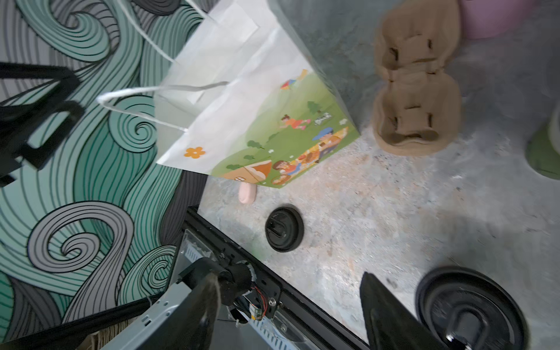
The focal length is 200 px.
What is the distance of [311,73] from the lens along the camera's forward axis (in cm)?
21.1

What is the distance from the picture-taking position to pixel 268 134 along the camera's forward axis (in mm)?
271

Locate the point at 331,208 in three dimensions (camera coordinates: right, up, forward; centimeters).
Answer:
(8.6, -6.8, 39.2)

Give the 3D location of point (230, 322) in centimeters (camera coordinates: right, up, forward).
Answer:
(-14.1, -34.5, 48.4)

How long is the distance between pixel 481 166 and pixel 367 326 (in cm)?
31.9

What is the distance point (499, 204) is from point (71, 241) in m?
0.805

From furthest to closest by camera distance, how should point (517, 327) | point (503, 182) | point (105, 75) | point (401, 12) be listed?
point (105, 75) → point (401, 12) → point (503, 182) → point (517, 327)

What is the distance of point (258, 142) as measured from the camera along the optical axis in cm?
27.9

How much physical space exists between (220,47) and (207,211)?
454 mm

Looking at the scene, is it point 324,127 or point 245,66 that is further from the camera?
point 324,127

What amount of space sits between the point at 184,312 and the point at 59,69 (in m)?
0.235

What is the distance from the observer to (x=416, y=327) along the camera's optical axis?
6.1 centimetres

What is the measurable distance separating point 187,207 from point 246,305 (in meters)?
0.353

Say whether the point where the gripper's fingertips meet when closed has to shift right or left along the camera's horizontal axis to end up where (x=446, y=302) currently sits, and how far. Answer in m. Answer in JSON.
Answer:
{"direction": "right", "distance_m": 0.165}

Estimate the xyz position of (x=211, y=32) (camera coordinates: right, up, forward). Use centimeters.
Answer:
(-9.8, 16.8, 25.2)

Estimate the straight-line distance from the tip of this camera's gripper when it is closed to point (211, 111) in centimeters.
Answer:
17.4

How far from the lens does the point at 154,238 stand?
59.1 centimetres

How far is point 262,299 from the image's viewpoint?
0.427 metres

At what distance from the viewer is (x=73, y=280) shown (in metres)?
0.464

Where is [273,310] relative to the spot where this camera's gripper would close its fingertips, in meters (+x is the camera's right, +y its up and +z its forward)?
(-0.029, -0.221, 0.318)

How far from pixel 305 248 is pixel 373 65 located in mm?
369

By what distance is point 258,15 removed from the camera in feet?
0.825

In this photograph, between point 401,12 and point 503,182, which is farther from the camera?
point 401,12

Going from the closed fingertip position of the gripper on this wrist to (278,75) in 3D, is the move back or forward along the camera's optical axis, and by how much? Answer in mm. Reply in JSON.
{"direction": "forward", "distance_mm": 105}

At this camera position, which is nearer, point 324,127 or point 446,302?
point 446,302

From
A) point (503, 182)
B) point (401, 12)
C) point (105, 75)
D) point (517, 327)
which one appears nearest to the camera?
point (517, 327)

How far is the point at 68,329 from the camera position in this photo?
467 millimetres
